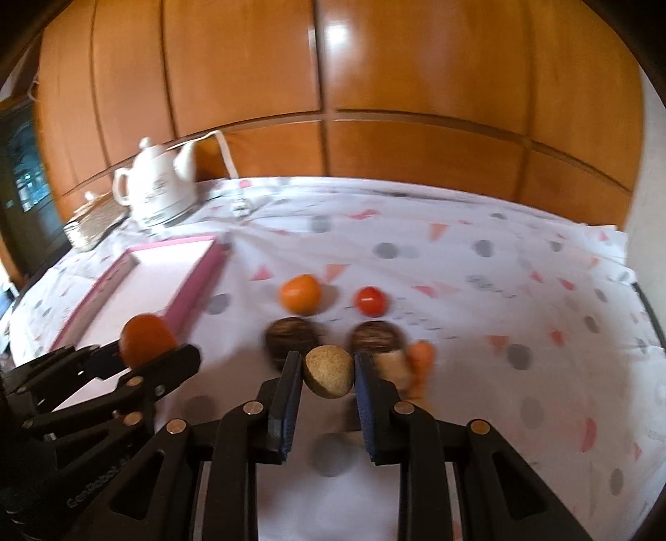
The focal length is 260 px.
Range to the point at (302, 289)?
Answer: The depth of the point at (302, 289) is 8.9in.
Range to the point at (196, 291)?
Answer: The depth of the point at (196, 291) is 10.2in.
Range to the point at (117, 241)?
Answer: The depth of the point at (117, 241) is 16.6in.
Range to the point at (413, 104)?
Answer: The depth of the point at (413, 104) is 13.3in.
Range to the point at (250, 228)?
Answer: The depth of the point at (250, 228) is 13.8in.
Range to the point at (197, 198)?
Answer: The depth of the point at (197, 198) is 19.1in.
